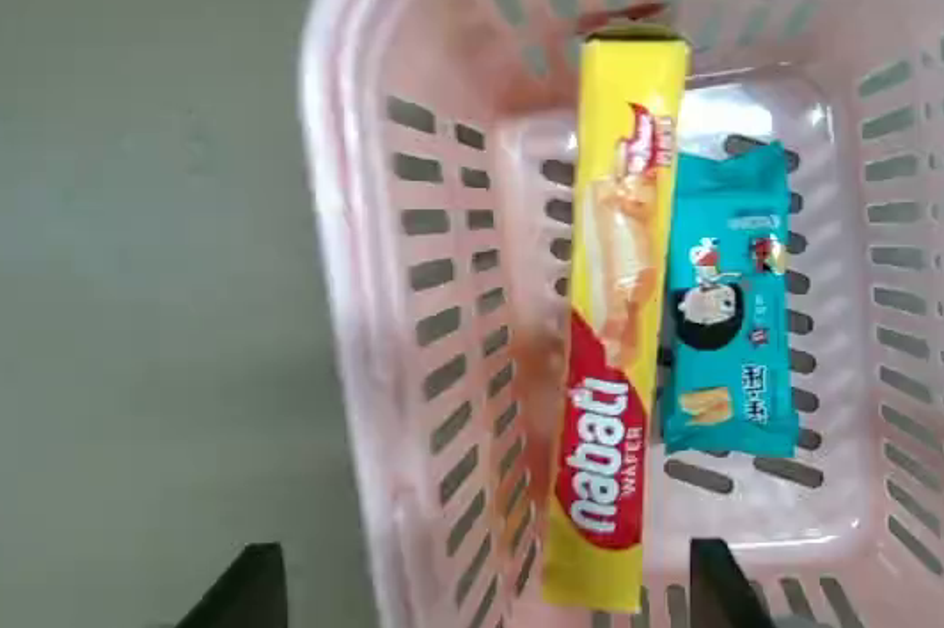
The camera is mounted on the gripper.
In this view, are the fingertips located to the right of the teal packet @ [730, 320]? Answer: No
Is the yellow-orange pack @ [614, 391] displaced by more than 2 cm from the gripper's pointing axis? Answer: Yes
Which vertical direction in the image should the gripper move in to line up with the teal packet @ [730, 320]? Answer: up
